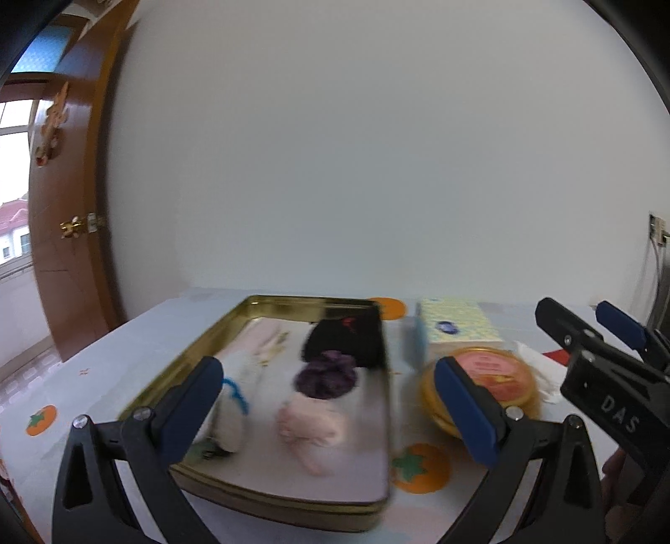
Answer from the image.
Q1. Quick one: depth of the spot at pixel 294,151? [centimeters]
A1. 44.0 centimeters.

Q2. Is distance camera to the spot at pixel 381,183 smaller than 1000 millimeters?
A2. Yes.

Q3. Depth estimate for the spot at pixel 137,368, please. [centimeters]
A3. 25.6 centimeters.

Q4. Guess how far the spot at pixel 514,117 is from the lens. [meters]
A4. 0.313 meters.

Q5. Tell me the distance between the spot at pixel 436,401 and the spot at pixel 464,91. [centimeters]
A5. 51.4 centimeters.

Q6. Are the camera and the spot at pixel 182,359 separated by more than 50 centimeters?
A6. No.

